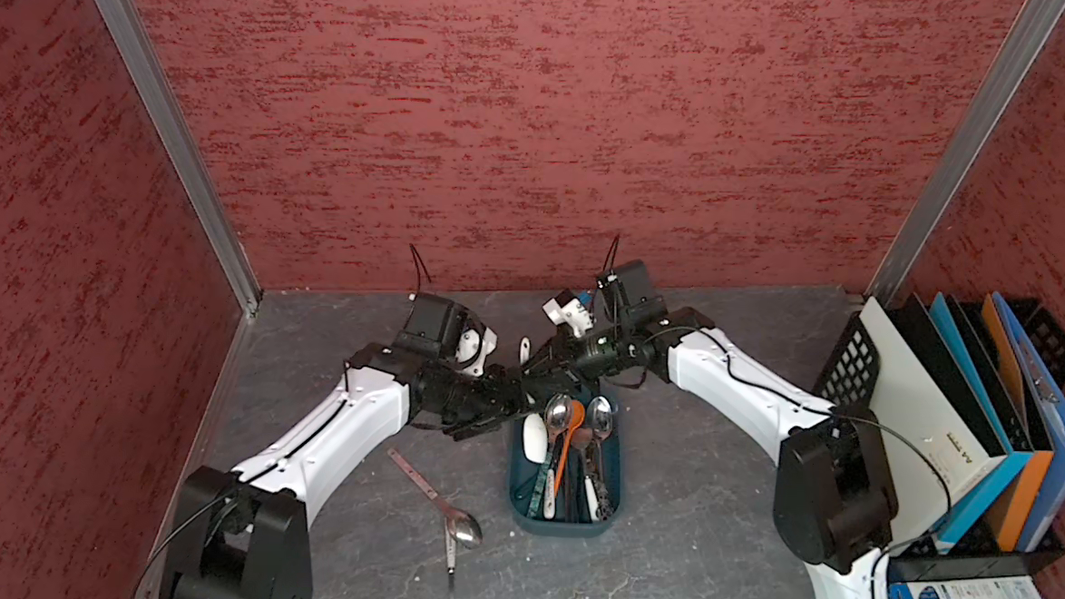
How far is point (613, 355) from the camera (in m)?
0.812
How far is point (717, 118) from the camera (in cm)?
98.4
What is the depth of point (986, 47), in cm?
90.8
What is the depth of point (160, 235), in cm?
97.9
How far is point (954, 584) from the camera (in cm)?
87.3
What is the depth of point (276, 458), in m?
0.512
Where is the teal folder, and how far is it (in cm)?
(961, 524), 78.5 cm
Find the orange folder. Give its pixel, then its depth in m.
(1011, 530), 0.814 m
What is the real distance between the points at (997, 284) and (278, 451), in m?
0.999
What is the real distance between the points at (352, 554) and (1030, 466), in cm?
82.9
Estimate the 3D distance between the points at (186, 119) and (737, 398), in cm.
89.8
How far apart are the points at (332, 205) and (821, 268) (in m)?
0.891
